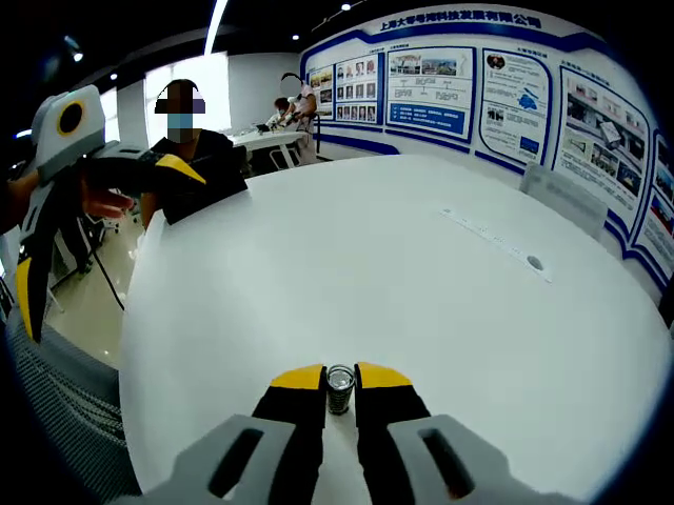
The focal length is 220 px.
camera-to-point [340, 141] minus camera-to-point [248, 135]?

925 millimeters

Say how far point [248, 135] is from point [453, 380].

3101 millimeters

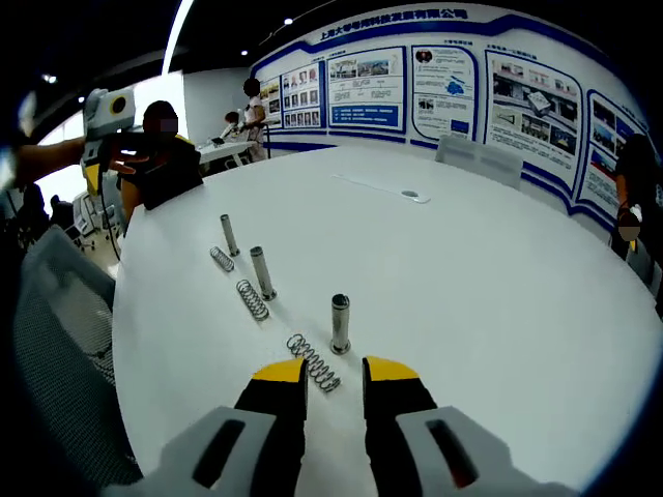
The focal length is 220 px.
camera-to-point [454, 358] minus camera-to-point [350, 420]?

33 millimeters

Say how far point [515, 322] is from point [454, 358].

98 millimeters

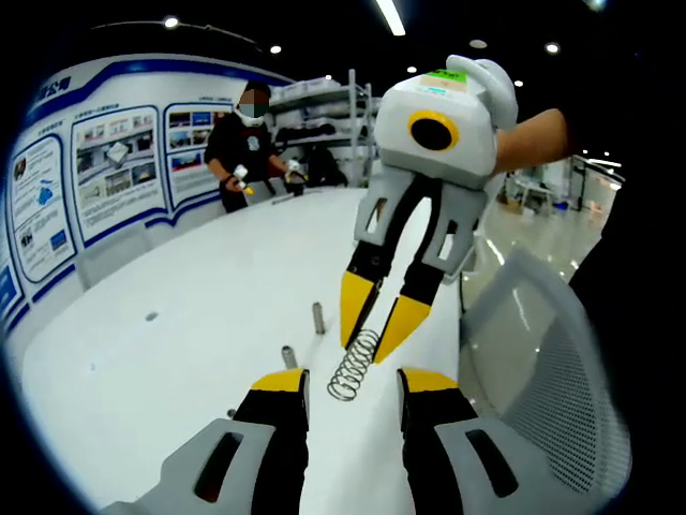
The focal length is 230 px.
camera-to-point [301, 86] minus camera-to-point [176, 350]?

1733 millimeters

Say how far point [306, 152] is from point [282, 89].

1012 millimeters

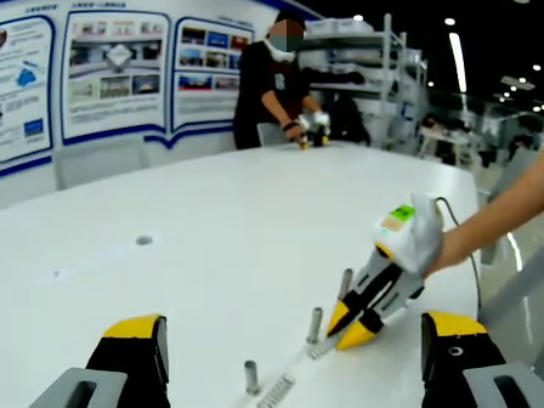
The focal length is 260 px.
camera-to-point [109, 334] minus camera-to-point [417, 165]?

-1190 millimeters

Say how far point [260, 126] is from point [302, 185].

803 millimeters

